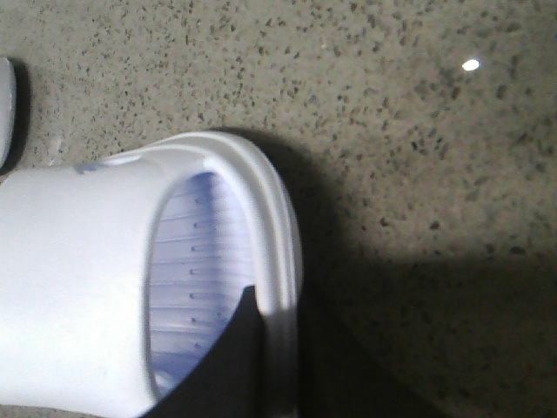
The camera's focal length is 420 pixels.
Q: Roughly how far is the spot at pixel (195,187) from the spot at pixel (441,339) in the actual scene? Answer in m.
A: approx 0.088 meters
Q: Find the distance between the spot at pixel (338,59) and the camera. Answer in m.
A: It's 0.131 meters away.
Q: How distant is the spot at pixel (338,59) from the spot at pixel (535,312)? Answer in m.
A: About 0.086 meters.
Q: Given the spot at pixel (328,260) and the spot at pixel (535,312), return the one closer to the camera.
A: Looks like the spot at pixel (535,312).
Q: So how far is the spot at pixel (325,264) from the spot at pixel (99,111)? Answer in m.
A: That's roughly 0.156 meters.
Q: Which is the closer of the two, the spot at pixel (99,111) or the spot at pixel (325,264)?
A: The spot at pixel (325,264) is in front.
